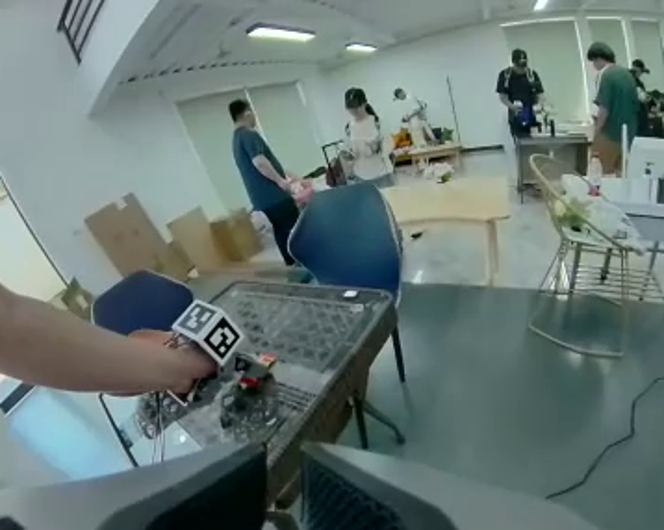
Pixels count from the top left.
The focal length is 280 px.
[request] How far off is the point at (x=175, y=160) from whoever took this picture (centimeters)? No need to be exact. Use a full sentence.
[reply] The z-distance from the camera to the point at (x=175, y=160) is 354 cm.
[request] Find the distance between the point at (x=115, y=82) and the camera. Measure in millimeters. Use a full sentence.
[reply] The point at (x=115, y=82) is at a depth of 2232 mm.
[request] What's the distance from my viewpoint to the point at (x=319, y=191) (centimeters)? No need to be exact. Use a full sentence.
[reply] The point at (x=319, y=191) has a depth from the camera of 107 cm.
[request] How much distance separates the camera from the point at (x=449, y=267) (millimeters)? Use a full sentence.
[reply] The point at (x=449, y=267) has a depth from the camera of 2325 mm.
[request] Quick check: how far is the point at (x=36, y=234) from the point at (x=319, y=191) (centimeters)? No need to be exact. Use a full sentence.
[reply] The Euclidean distance from the point at (x=36, y=234) to the point at (x=319, y=191) measures 331 cm.
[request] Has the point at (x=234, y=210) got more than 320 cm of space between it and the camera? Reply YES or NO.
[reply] YES
